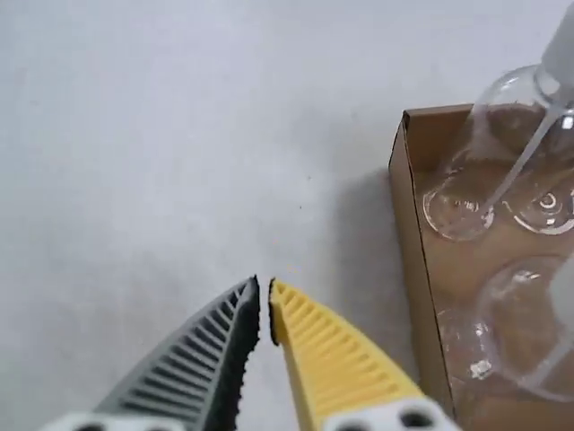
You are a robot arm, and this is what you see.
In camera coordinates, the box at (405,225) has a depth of 19 cm.
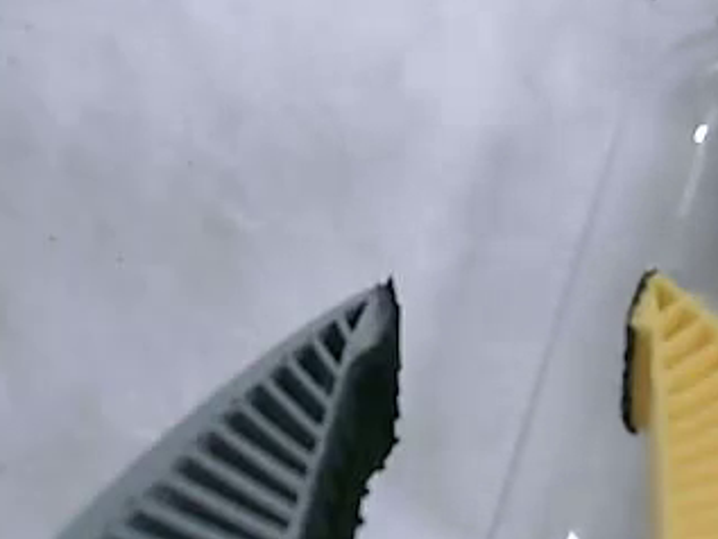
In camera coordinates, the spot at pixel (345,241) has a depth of 18 cm.
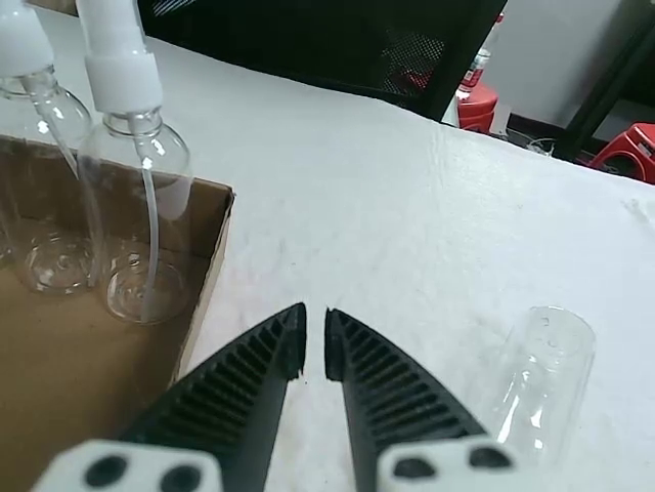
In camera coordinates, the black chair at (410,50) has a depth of 54 cm.
